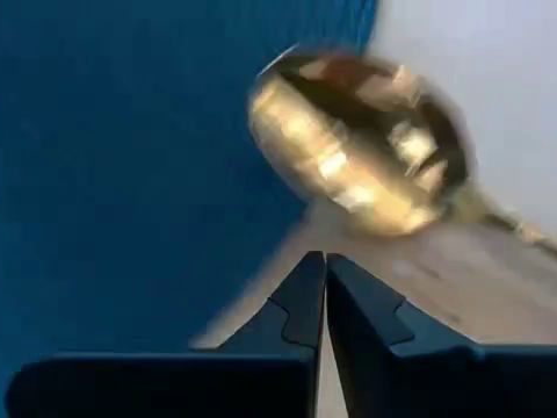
How much distance separates the camera from point (x=84, y=134), in inches? Format: JSON
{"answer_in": 6}
between point (x=556, y=204) and point (x=207, y=193) which is further from camera
Format: JSON
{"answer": "point (x=207, y=193)"}
Which is farther out, point (x=29, y=231) or point (x=323, y=401)? Format: JSON
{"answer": "point (x=29, y=231)"}
Determine whether point (x=87, y=130) is located at a distance greater than 3 inches from the camera. Format: JSON
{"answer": true}
is point (x=70, y=141) further away than 3.9 inches from cam
Format: JSON
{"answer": true}
